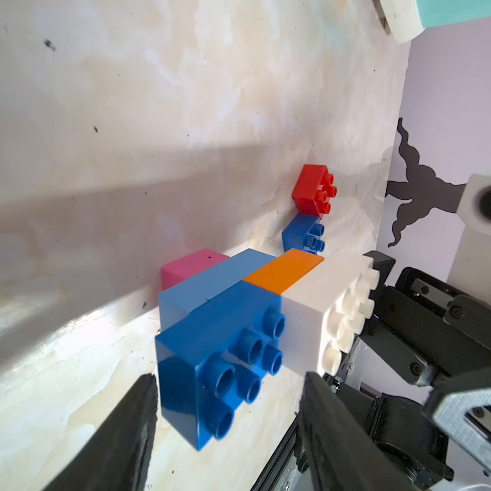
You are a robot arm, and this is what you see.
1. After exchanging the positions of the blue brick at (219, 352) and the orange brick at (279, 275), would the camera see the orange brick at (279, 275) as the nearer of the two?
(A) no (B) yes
B
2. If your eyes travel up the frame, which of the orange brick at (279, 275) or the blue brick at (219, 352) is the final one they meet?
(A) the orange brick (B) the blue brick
A
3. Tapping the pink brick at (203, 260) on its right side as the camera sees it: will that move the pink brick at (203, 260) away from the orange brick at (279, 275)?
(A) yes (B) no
A
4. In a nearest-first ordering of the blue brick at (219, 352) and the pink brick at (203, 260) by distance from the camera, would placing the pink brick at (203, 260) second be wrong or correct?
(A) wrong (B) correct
B
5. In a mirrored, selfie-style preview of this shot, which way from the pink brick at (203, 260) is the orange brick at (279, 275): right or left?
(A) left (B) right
A
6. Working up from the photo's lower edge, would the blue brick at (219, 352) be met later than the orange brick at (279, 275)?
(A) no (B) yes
A
